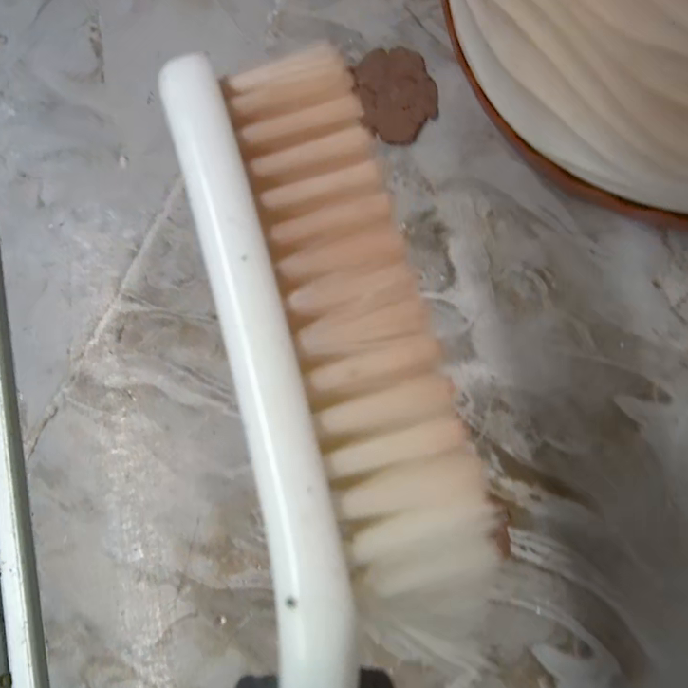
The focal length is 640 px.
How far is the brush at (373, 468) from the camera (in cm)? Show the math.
True span ≈ 3.1 cm
Endpoints: (256, 486), (475, 454)
Span in the image = √((475 - 256)² + (486 - 454)²) = 221 px
Depth = focal length · true span / span in the image = 640 · 3.1 / 221 = 9.0 cm
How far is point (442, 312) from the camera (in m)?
0.263
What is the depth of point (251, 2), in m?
0.302
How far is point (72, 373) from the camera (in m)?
0.273
